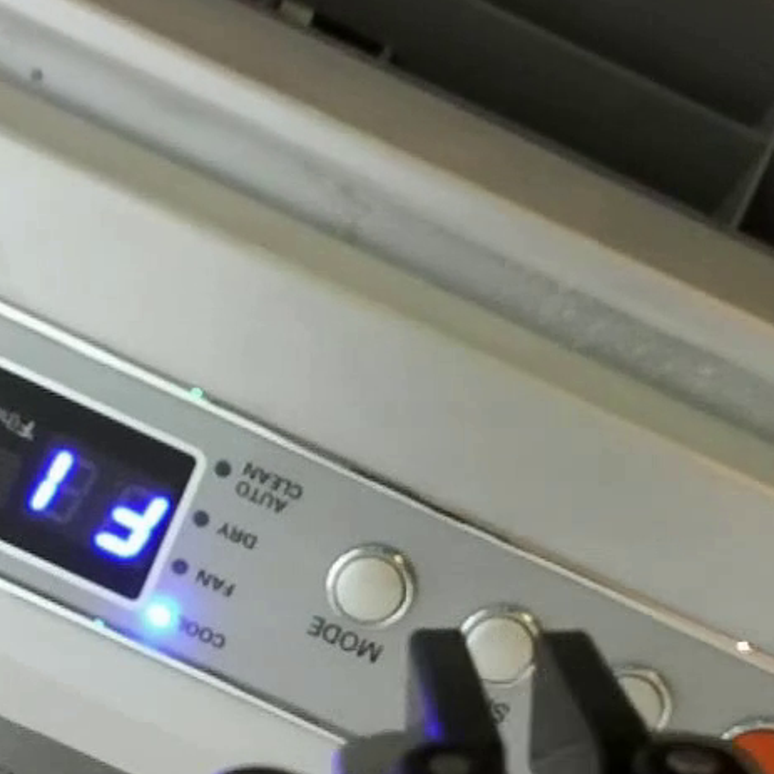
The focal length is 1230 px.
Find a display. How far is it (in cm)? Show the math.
Location: (66, 483)
Edges: (30, 556), (97, 410)
Span in the image = √((97 − 30)² + (556 − 410)²) = 161 px
Physical span ≈ 3.0 cm
Depth = focal length × physical span ÷ span in the image = 1230 × 3.0 ÷ 161 = 22.9 cm
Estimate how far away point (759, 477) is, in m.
0.211
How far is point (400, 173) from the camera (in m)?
0.208
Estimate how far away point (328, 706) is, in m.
0.228
